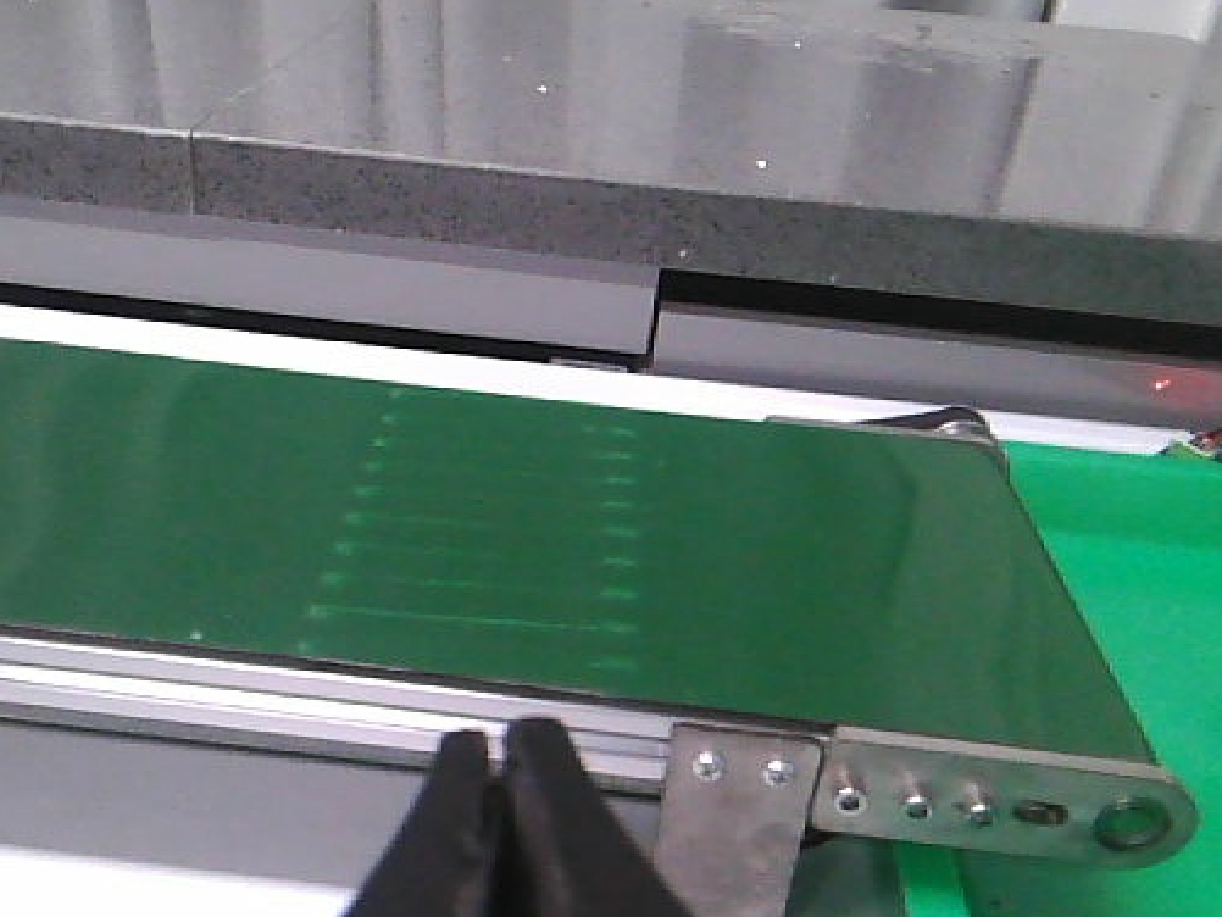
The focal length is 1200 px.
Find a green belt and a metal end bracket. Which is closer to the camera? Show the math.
Green belt: at (335, 520), depth ≈ 32.9 cm
Metal end bracket: at (942, 791), depth ≈ 26.9 cm
Compare the depths: 26.9 < 32.9
Closer: metal end bracket
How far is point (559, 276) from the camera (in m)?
0.571
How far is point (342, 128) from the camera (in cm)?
57.1
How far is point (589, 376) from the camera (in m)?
0.581
